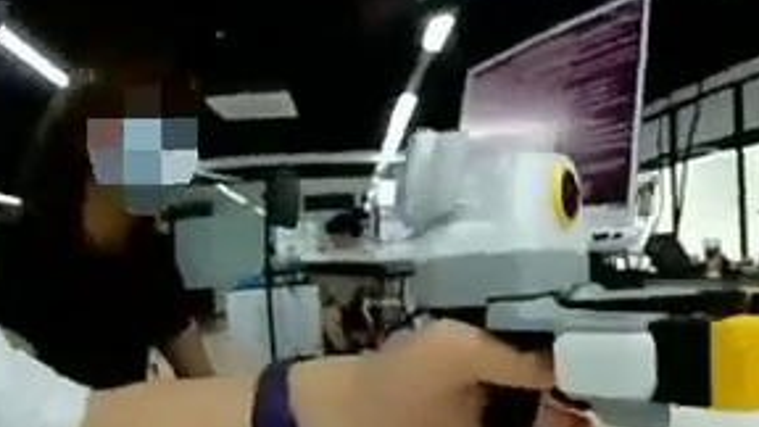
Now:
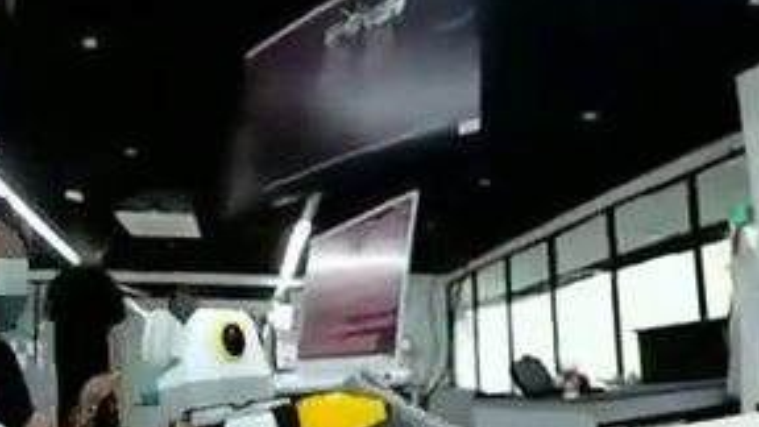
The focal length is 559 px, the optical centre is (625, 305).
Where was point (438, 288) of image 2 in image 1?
hidden
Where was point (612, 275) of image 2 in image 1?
[737, 152]
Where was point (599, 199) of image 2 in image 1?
[727, 72]
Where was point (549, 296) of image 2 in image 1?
[668, 171]
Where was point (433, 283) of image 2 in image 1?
hidden
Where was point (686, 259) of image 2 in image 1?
out of view
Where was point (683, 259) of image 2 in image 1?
out of view
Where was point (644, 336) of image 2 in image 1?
out of view
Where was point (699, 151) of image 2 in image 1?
out of view
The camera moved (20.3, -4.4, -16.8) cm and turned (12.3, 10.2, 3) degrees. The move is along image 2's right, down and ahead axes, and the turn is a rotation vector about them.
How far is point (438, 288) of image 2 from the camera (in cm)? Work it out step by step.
In image 1: hidden, so can't triangulate
Depth ≈ 599.0 cm
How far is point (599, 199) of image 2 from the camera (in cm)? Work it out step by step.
In image 1: (727, 72)
Lens distortion: too large to triangulate
Depth ≈ 519.0 cm
